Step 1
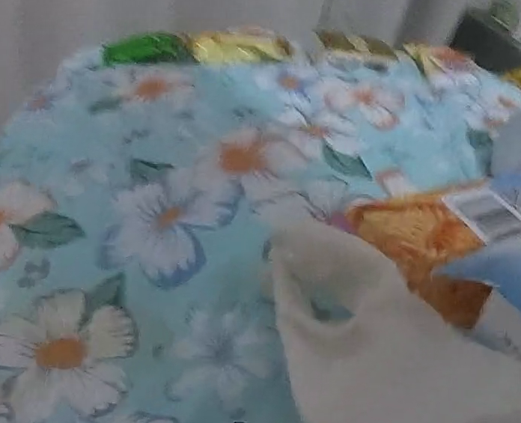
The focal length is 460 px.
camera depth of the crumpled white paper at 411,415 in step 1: 0.11 m
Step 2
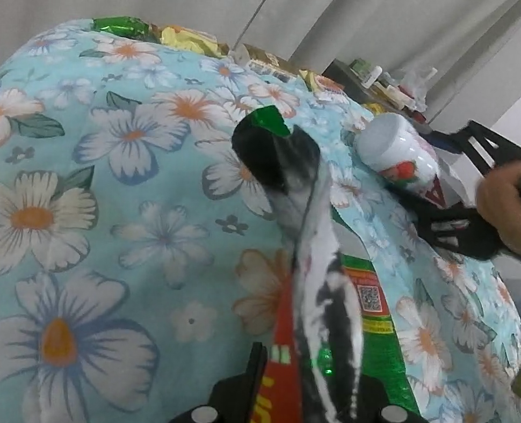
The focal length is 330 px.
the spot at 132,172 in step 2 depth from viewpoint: 0.17 m
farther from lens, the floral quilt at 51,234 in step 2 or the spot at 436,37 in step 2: the spot at 436,37 in step 2
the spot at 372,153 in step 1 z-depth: 0.27 m
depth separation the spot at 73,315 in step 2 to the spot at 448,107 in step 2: 1.38 m
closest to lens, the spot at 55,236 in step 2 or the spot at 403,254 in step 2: the spot at 55,236 in step 2
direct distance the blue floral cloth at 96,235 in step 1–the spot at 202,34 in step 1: 0.24 m
